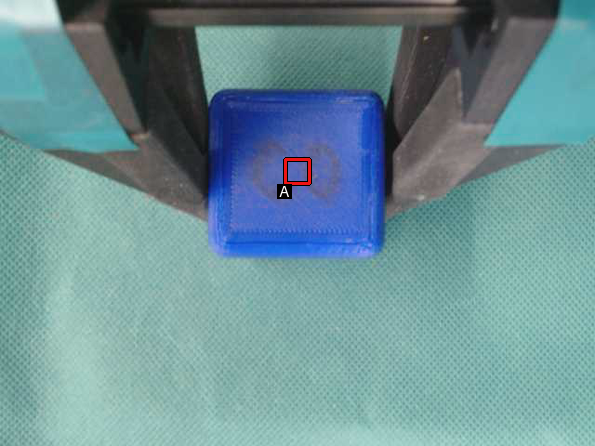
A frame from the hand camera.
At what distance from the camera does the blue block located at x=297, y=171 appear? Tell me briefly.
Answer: About 13.3 cm.
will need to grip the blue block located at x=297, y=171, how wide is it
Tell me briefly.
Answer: Just about 3.9 cm.
